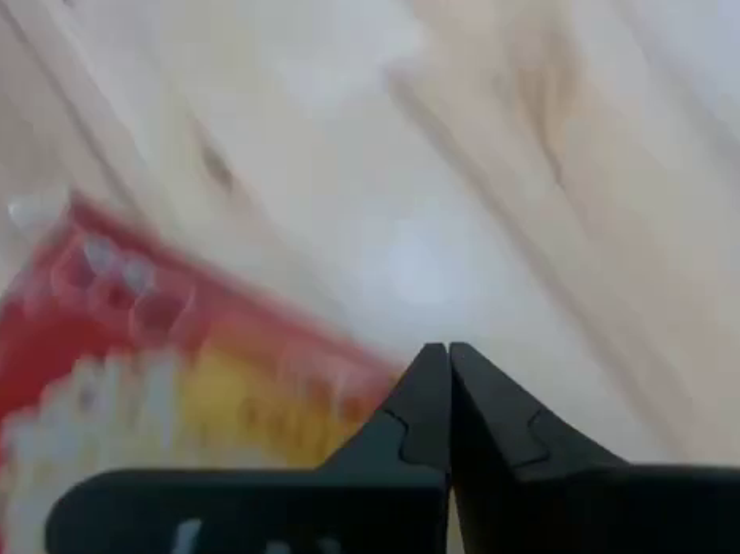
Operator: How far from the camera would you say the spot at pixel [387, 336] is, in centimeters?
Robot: Estimated at 13 centimeters.
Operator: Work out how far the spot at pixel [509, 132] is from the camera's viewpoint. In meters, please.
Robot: Close to 0.15 meters.
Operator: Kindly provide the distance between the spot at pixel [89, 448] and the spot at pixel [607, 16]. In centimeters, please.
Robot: Straight line: 19 centimeters.
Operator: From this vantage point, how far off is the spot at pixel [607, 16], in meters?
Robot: Depth: 0.16 meters.
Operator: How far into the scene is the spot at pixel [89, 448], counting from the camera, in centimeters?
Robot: It's roughly 12 centimeters from the lens.
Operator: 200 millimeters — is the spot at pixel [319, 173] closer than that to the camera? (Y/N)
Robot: Y
